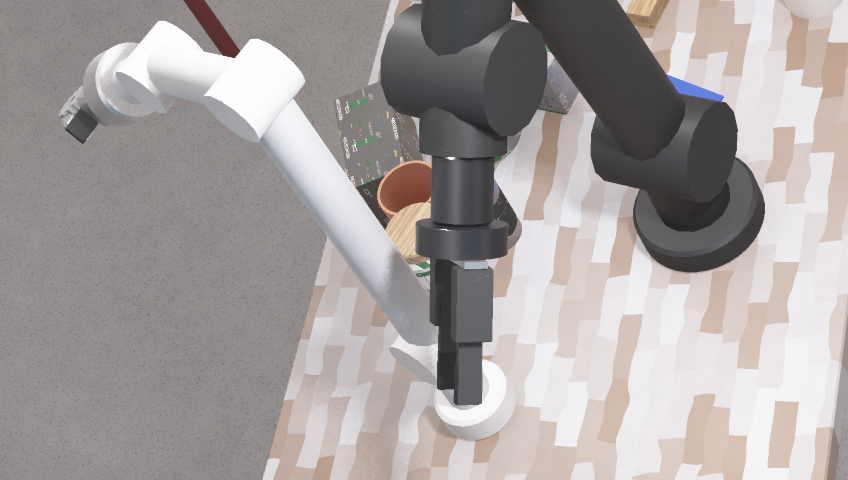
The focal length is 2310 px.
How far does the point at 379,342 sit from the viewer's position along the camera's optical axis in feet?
7.693

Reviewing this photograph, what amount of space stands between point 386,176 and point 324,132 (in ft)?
4.398

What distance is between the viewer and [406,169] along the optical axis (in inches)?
92.59

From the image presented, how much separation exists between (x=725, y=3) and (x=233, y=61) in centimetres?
74.2

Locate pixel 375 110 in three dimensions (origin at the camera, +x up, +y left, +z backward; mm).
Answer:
(135, 51, -2414)

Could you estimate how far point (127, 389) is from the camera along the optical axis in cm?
352.9

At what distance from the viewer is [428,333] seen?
2.113m

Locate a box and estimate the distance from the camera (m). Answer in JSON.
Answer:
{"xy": [374, 141], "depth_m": 2.390}

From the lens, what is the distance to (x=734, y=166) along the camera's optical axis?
7.398 ft

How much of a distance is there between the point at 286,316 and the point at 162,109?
143.7cm

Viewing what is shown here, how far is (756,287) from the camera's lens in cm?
220.9

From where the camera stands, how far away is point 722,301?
2214mm

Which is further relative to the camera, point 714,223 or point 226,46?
point 226,46

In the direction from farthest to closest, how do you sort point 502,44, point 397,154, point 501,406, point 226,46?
point 226,46 > point 397,154 > point 501,406 > point 502,44

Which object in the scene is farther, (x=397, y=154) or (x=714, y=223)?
(x=397, y=154)

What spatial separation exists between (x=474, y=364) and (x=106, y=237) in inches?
73.98

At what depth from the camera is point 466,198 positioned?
192.2 centimetres

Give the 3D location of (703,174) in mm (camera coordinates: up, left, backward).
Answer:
(61, -259, -2143)
